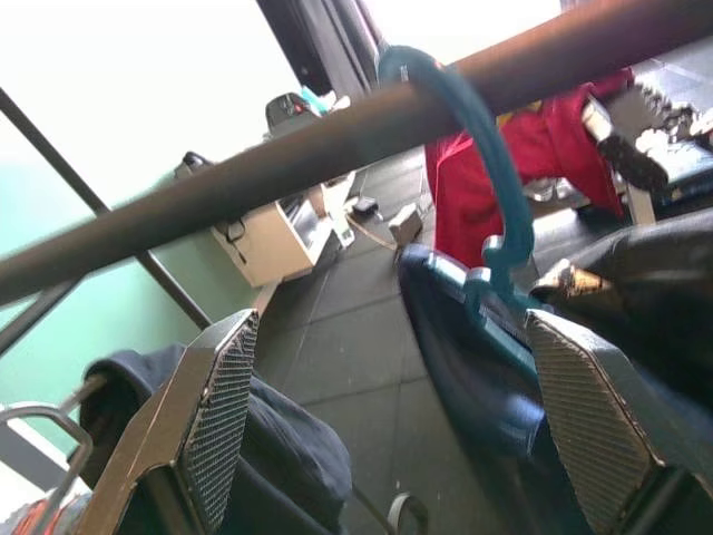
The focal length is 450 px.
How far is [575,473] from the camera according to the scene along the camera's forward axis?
85 millimetres

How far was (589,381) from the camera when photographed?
0.269 ft

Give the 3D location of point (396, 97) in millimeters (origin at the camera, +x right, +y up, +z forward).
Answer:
(12, 50, 135)

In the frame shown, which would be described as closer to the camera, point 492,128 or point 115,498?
point 115,498

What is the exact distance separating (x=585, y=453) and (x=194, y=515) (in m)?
0.069

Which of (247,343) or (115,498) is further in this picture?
(247,343)

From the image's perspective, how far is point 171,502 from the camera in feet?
0.221

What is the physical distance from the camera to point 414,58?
5.18 inches

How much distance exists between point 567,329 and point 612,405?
38 mm

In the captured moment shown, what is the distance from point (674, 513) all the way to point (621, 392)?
0.058 ft

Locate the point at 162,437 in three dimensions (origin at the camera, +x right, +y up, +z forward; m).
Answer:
(-0.031, -0.028, 0.071)

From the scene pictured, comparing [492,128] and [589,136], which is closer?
[492,128]

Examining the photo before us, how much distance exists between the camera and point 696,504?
0.063 m

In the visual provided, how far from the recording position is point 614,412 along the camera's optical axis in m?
0.074

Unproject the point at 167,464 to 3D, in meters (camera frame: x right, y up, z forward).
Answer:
(-0.029, -0.031, 0.068)

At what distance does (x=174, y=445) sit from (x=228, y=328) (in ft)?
0.100

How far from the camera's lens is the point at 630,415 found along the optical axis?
0.236 ft

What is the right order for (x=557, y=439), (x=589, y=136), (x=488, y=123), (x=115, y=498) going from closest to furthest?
(x=115, y=498) → (x=557, y=439) → (x=488, y=123) → (x=589, y=136)

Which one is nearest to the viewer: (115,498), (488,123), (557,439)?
(115,498)

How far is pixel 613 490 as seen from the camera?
0.074 meters

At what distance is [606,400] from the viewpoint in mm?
77

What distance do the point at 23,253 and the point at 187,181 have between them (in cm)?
9.0
